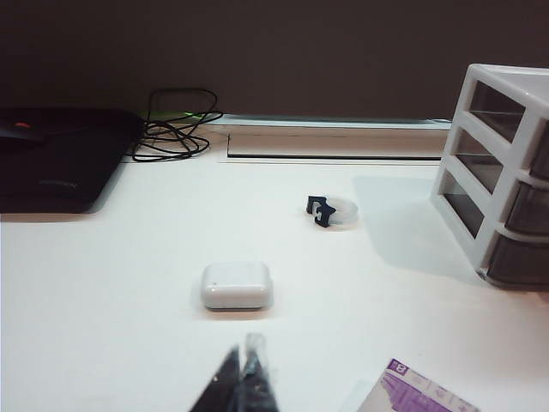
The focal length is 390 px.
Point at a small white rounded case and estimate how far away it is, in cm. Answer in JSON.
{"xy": [237, 285], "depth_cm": 30.5}
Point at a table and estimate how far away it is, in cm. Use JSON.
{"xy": [111, 326], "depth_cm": 28.5}
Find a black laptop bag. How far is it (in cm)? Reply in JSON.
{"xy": [56, 159], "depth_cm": 46.5}
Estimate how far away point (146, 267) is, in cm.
34.3
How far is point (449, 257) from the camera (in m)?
0.379
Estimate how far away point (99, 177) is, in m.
0.438
